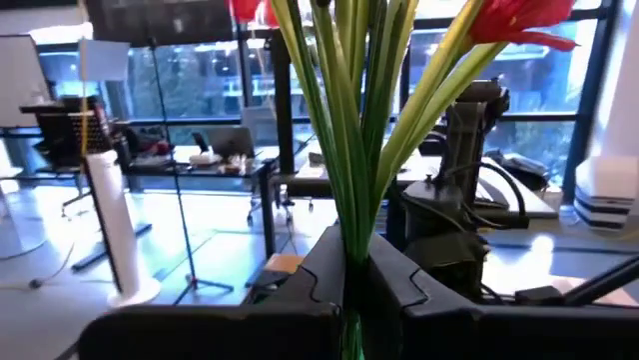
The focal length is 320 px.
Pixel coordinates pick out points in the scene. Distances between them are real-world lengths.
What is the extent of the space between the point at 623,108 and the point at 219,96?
3.583 meters

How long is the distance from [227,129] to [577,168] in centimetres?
306.1

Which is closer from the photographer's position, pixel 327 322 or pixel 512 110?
pixel 327 322

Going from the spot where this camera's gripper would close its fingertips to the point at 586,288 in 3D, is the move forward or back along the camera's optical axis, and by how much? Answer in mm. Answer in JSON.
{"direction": "forward", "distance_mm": 399}

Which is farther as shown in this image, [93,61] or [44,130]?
[93,61]

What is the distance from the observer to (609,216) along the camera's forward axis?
261.1cm

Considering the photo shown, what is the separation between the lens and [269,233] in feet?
7.345

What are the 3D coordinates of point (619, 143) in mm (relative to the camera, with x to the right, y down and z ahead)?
(2458, -328, 2641)

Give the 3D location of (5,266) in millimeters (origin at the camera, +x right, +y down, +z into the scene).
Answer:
(-2442, 641, 2468)

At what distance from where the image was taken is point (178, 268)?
7.888ft

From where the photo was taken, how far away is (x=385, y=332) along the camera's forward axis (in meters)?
0.068

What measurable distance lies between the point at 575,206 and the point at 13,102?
5081 millimetres

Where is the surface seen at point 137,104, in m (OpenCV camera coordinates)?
(-1.946, -0.828, 3.373)

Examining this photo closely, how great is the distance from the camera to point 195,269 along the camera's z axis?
92.41 inches

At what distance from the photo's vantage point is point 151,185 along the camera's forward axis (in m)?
3.704

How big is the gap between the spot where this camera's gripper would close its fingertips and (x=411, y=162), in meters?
0.955

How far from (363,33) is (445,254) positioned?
257 millimetres

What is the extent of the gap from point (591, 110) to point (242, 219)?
11.006 feet

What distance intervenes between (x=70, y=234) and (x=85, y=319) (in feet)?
4.706

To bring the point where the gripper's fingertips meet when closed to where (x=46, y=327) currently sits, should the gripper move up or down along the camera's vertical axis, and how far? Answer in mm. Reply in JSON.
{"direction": "down", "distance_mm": 811}

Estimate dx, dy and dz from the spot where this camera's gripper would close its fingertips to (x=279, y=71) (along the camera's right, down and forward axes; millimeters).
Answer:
(-133, -337, 809)

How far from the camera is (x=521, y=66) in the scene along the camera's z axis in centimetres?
298.6

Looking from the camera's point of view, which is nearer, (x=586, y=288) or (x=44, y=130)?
(x=586, y=288)

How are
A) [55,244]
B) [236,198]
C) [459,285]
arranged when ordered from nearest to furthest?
[459,285], [55,244], [236,198]

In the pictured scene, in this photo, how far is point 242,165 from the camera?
1.996 meters

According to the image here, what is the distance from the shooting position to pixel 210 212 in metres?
3.301

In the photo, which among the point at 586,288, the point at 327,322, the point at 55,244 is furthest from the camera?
the point at 55,244
